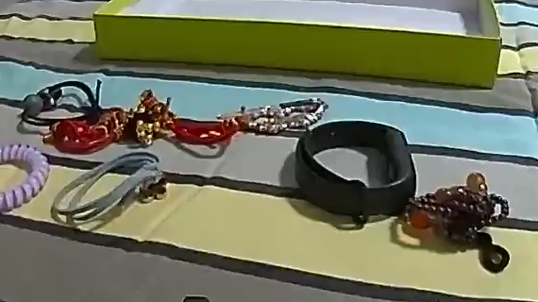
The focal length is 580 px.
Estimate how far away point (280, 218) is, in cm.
25.0
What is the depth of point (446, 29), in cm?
43.6
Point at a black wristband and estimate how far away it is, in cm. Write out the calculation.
Position in the image: (333, 192)
Endpoints: (295, 172), (414, 172)
Size in the image = 414 - 295 = 119 px
Actual size ~ 5.3 cm
Distance from the camera = focal length * actual size / size in the image = 580 * 5.3 / 119 = 25.8 cm
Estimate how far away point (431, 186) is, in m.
0.270
